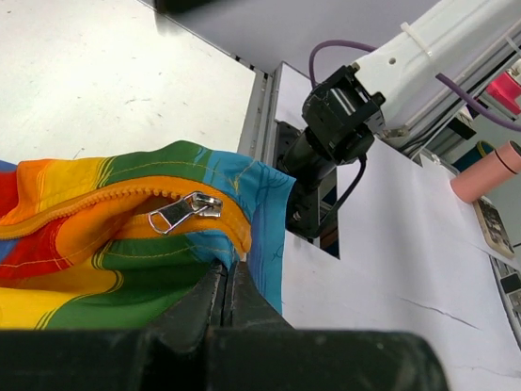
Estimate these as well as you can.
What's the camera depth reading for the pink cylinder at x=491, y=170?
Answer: 73.7 cm
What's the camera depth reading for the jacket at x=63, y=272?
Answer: 17.5 cm
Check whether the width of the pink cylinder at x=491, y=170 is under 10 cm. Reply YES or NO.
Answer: YES
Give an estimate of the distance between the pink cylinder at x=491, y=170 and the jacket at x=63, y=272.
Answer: 82.3 cm
